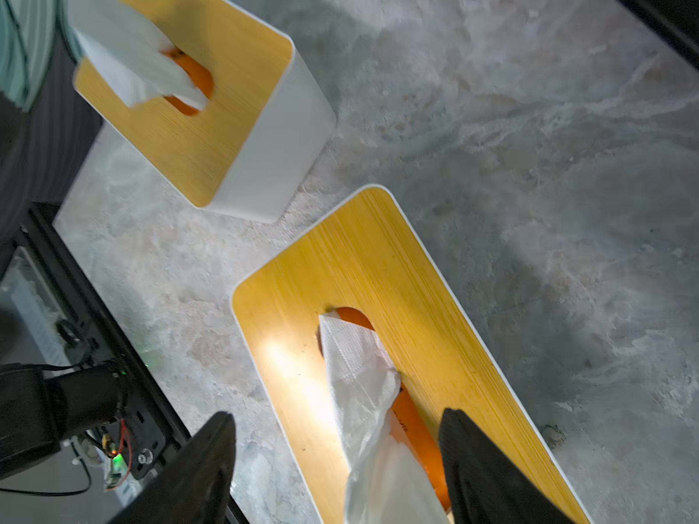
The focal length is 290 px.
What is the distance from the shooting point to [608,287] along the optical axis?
21.5cm

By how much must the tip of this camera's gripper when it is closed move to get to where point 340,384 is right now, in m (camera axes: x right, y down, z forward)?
(0.000, 0.009, 0.058)

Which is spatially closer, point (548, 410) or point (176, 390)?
point (548, 410)

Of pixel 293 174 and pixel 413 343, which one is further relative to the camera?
pixel 293 174

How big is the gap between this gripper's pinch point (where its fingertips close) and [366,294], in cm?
8.1

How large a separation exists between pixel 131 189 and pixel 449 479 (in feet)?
1.444

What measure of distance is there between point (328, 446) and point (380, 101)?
25.1 cm

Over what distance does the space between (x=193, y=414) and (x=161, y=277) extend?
153 millimetres

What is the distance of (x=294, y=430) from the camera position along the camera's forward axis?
0.178 m

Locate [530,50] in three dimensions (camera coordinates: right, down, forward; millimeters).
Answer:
(136, -149, 229)

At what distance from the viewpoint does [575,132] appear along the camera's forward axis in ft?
0.725

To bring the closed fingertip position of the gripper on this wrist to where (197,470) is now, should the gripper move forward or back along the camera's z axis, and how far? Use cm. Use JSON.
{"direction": "back", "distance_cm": 2.3}

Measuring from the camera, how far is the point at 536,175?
22.8 centimetres

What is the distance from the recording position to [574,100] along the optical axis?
8.71 inches

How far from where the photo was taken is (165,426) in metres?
0.325

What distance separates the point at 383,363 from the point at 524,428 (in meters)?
0.071

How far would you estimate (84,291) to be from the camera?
0.383 metres

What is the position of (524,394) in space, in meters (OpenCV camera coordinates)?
(0.129, 0.092, 0.229)

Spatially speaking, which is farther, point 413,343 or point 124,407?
point 124,407

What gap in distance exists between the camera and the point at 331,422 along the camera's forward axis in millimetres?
172

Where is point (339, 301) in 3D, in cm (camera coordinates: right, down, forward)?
(-0.6, 2.1, 17.3)

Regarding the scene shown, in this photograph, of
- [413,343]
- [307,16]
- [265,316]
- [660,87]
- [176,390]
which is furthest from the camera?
[176,390]

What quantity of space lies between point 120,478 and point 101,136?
0.409 metres

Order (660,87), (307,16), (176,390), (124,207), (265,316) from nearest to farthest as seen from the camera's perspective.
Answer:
(265,316) < (660,87) < (307,16) < (176,390) < (124,207)

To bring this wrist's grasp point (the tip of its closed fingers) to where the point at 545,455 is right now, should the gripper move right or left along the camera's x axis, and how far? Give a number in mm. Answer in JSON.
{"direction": "right", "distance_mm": 98}

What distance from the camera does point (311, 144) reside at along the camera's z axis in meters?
0.264

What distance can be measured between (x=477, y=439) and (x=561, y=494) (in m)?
0.106
